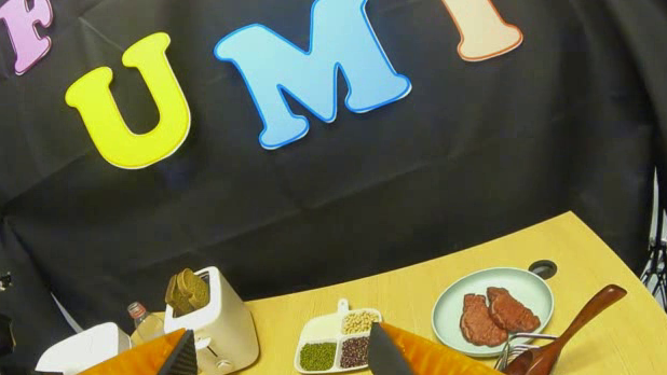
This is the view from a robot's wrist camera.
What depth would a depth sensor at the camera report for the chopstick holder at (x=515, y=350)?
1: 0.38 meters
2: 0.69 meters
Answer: 1: 0.38 meters
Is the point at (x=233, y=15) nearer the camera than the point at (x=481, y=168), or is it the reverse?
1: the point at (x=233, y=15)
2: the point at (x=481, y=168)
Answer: 1: the point at (x=233, y=15)
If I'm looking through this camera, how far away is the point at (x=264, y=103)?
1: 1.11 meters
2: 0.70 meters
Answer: 2: 0.70 meters
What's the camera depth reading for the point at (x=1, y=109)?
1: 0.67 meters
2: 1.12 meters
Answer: 1: 0.67 meters
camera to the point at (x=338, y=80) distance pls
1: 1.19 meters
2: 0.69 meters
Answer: 2: 0.69 meters
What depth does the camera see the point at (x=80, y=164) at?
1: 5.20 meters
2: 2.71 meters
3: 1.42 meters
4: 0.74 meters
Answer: 4: 0.74 meters
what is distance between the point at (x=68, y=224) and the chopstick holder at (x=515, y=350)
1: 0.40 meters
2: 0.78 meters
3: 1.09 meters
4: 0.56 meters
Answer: 3: 1.09 meters
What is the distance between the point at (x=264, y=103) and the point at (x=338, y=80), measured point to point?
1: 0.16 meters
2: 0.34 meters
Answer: 1: 0.16 meters
